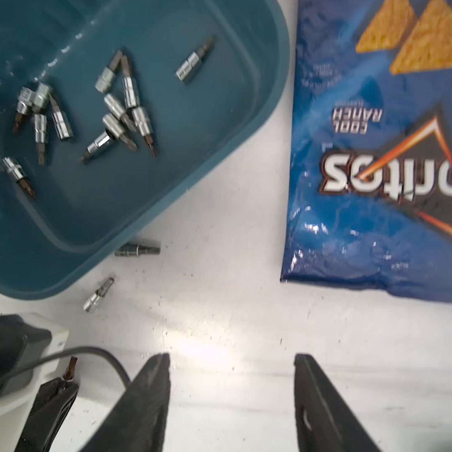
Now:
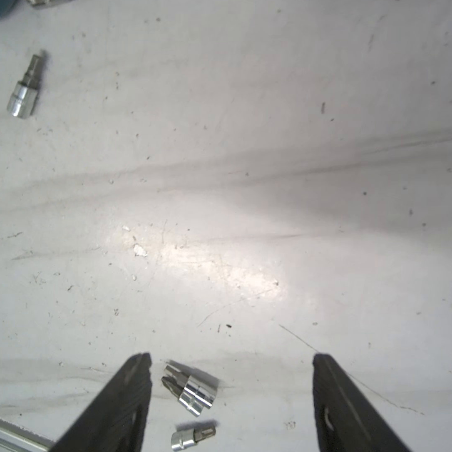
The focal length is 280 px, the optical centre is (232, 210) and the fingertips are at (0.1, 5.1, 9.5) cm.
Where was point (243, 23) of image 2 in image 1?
[241, 288]
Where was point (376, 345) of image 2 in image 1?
out of view
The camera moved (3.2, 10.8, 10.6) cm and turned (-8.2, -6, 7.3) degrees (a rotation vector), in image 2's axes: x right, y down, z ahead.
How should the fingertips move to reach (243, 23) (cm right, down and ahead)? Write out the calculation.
Match in image 1: (241, 288)
Lens distortion: small, but non-square pixels can throw off triangulation
Depth by eye ≈ 13.4 cm
Right of the camera ≈ 0.5 cm
Down from the camera ≈ -8.4 cm
Offset = (right, down, depth) - fingertips = (0.5, -8.4, 13.4) - (0.1, 5.1, 9.5) = (0.4, -13.5, 3.9) cm
Between the fingers? no
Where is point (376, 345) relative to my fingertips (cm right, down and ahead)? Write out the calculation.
Match in image 1: out of view, so can't triangulate
Depth by eye ≈ 16.0 cm
Right of the camera ≈ 8.3 cm
Down from the camera ≈ 7.2 cm
Offset = (right, down, depth) - fingertips = (8.3, 7.2, 16.0) - (0.1, 5.1, 9.5) = (8.2, 2.1, 6.5) cm
Between the fingers? no
